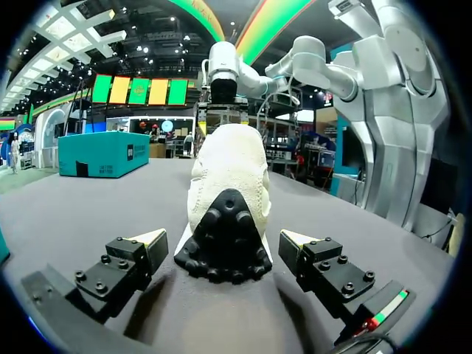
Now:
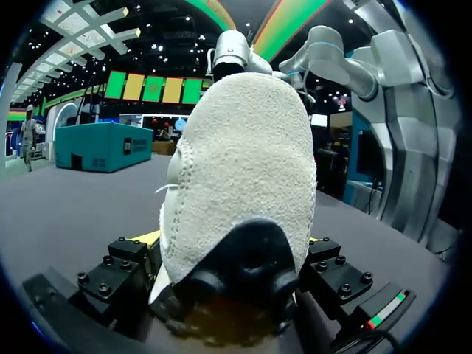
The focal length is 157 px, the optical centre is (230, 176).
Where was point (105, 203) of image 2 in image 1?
[128, 204]
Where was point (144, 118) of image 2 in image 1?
[131, 121]
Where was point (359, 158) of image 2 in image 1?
[343, 151]
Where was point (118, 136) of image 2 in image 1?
[122, 143]
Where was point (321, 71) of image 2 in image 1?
[304, 78]
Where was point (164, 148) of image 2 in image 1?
[154, 151]
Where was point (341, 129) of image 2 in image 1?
[327, 123]
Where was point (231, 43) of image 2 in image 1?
[224, 57]
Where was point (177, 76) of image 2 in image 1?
[162, 77]
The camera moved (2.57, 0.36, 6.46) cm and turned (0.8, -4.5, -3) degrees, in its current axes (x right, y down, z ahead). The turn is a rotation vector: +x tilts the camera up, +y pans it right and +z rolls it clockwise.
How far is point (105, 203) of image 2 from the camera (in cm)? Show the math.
Match in image 1: (128, 204)
Lens distortion: too large to triangulate
Depth by eye ≈ 17.9 cm
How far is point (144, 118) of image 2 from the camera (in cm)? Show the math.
Match in image 1: (131, 121)
Lens distortion: too large to triangulate
Depth by eye ≈ 436.2 cm
